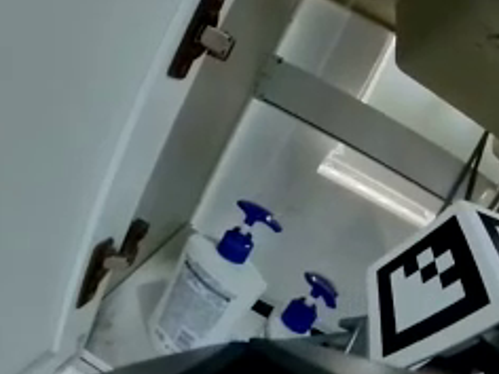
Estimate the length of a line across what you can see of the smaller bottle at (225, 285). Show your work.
Real span: about 8.0 cm
Endpoints: (178, 263), (255, 299)
Span in pixels = sqrt((255 - 178)^2 + (299 - 263)^2) = 85 px
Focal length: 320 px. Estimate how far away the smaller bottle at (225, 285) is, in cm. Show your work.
Distance from the camera = focal length * real span / span in pixels = 320 * 8.0 / 85 = 30.1 cm
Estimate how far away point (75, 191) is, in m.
0.150
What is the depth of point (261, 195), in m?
0.656
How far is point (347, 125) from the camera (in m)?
0.578
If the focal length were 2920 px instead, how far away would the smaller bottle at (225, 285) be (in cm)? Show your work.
Distance from the camera = focal length * real span / span in pixels = 2920 * 8.0 / 85 = 274.8 cm
